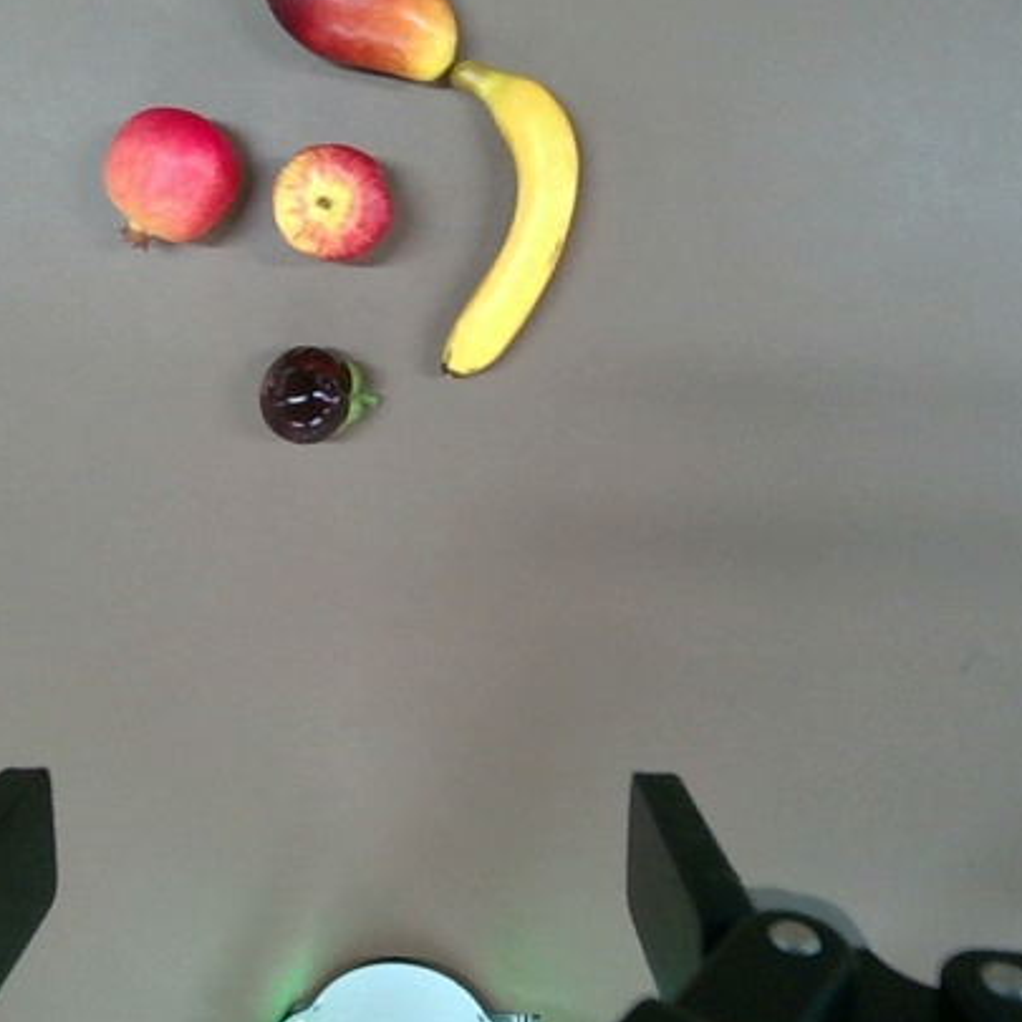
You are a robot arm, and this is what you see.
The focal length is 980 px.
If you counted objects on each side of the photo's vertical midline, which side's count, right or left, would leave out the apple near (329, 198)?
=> Right.
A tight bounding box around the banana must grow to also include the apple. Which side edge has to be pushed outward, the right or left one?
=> Left.
